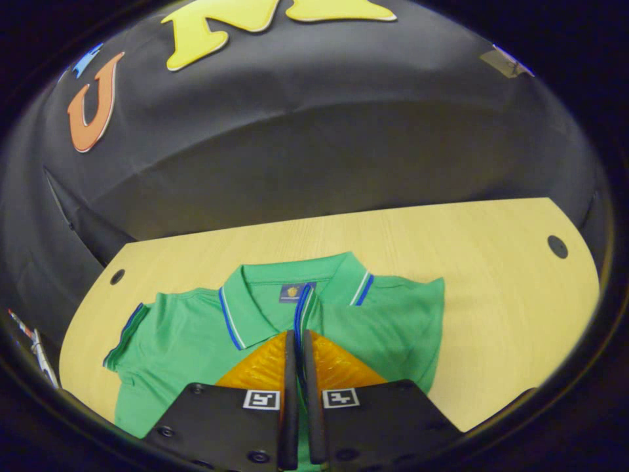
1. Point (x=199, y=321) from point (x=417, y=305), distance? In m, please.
0.236m.
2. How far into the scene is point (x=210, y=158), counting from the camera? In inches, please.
10.6in.
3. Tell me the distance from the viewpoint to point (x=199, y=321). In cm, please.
20.0cm.
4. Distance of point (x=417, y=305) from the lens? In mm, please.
168mm.
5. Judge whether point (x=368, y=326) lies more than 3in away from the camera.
Yes.
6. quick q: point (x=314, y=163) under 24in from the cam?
Yes.
